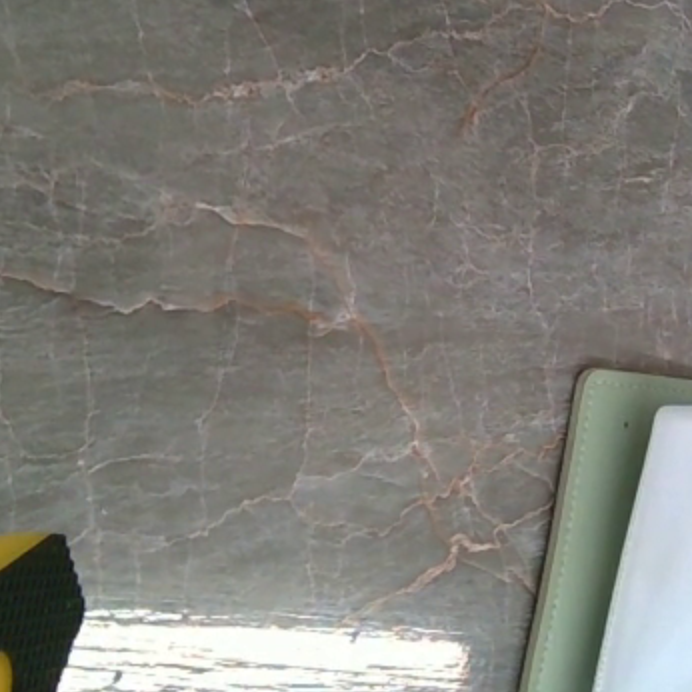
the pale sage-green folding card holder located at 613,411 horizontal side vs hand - right
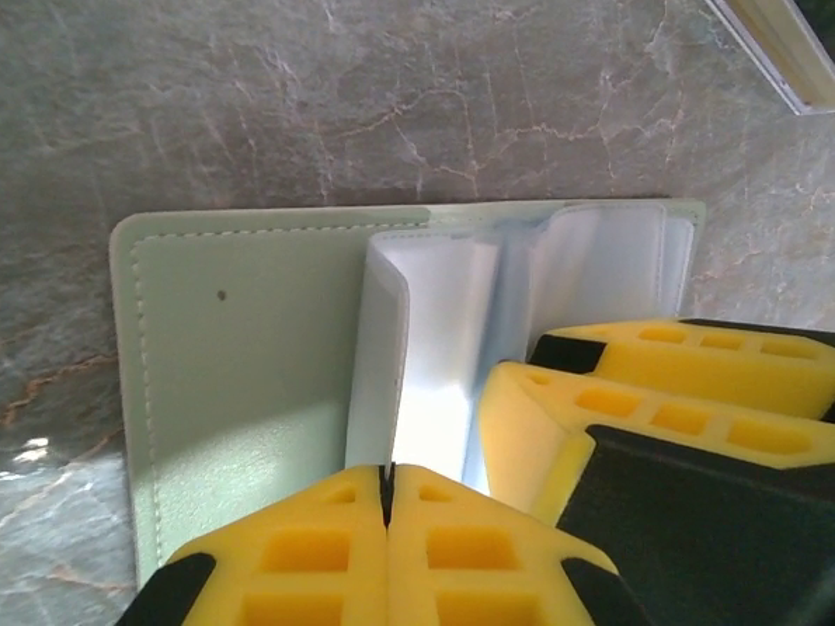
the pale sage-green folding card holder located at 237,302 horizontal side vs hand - left
